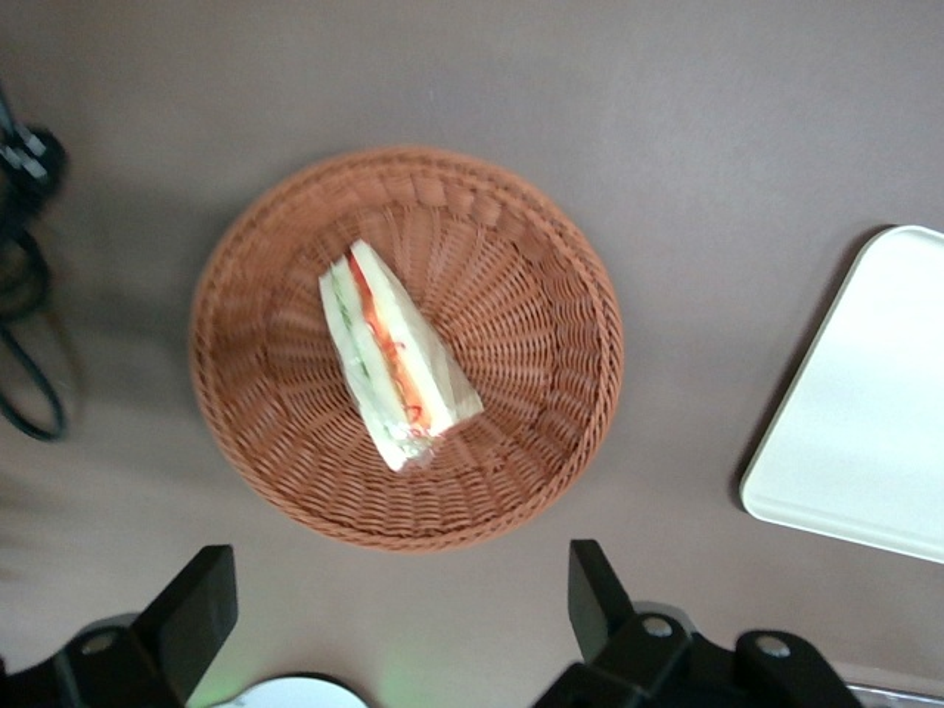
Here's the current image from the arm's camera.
Q: Looking at the woven basket at pixel (499, 272), how wide is it?
A: 0.289 m
Q: How far back from the lens is the woven basket at pixel (499, 272)?
A: 0.408 m
Q: distance camera the sandwich at pixel (410, 391)
A: 0.335 m
Q: Compared to 0.03 m, is the sandwich at pixel (410, 391) wider? Return a boolean.
A: True
